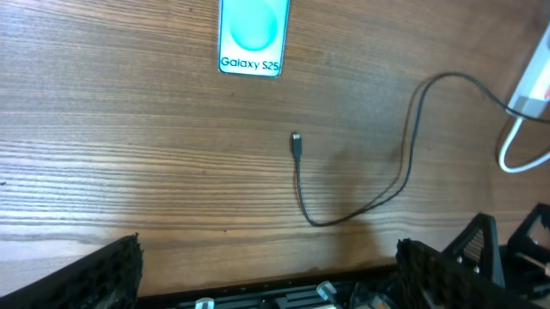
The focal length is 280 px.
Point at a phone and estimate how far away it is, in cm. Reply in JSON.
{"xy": [253, 18], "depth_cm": 28.4}
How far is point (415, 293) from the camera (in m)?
0.089
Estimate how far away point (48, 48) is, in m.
0.251
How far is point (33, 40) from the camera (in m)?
0.245
